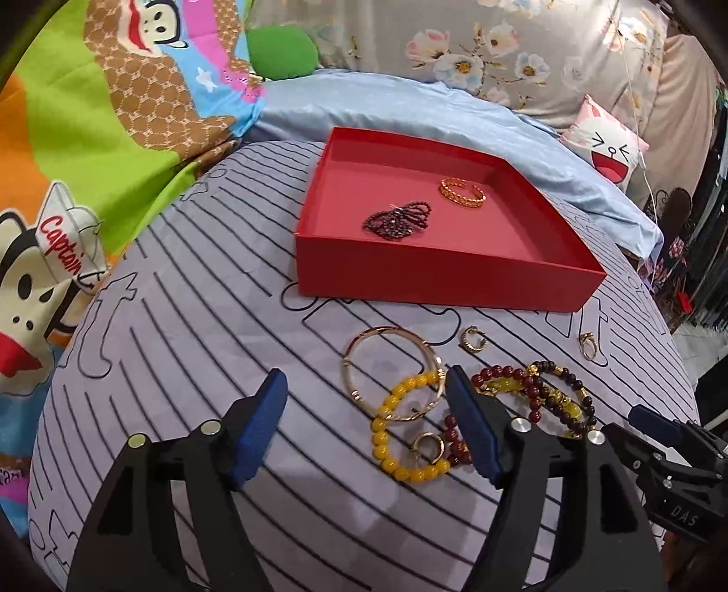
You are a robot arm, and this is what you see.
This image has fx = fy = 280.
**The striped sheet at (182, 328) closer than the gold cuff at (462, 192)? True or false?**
true

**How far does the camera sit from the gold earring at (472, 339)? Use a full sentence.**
The range from the camera to the gold earring at (472, 339) is 17.5 centimeters.

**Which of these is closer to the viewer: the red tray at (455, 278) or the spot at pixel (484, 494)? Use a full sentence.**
Between the spot at pixel (484, 494) and the red tray at (455, 278), the nearer to the camera turns out to be the spot at pixel (484, 494).

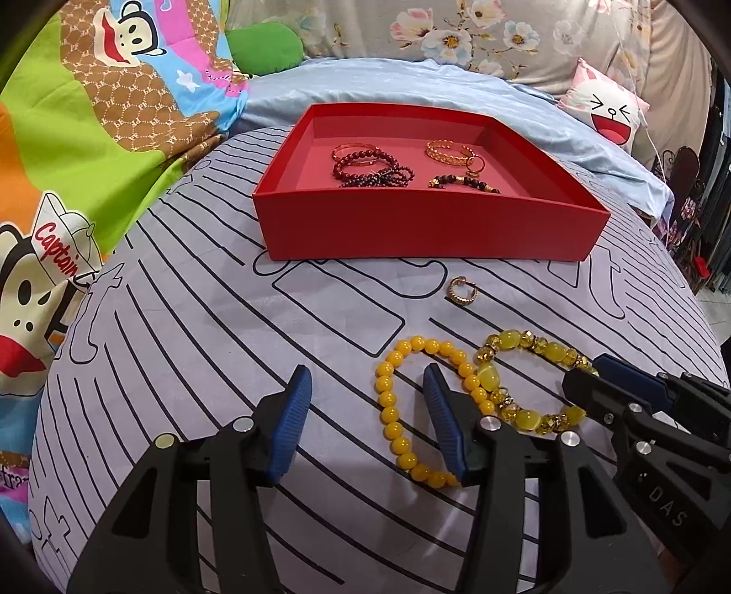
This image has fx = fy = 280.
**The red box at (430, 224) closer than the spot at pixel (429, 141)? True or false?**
true

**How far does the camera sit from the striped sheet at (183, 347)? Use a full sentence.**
The range from the camera to the striped sheet at (183, 347) is 12.9 centimeters.

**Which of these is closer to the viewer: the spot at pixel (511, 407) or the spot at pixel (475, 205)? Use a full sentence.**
Between the spot at pixel (475, 205) and the spot at pixel (511, 407), the nearer to the camera turns out to be the spot at pixel (511, 407).

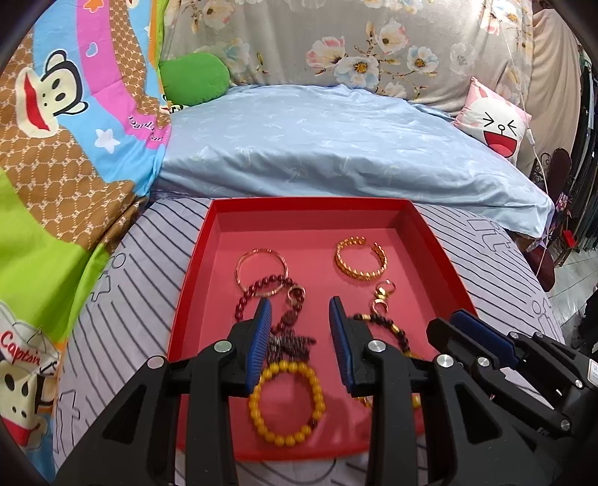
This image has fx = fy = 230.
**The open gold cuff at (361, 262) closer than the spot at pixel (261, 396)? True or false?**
false

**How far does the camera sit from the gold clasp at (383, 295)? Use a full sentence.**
The range from the camera to the gold clasp at (383, 295) is 21.5 centimeters.

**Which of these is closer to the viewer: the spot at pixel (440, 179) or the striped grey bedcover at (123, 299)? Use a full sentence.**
Between the striped grey bedcover at (123, 299) and the spot at pixel (440, 179), the nearer to the camera turns out to be the striped grey bedcover at (123, 299).

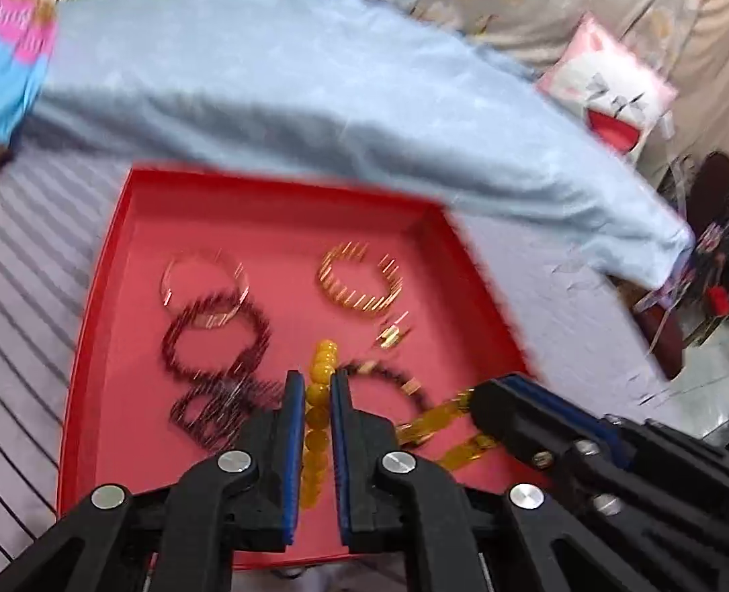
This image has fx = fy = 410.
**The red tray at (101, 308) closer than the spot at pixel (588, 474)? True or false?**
false

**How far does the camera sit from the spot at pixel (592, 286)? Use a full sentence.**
The range from the camera to the spot at pixel (592, 286) is 42.9 centimeters.

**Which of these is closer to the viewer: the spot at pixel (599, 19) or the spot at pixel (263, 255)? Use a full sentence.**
Between the spot at pixel (263, 255) and the spot at pixel (599, 19), the nearer to the camera turns out to be the spot at pixel (263, 255).

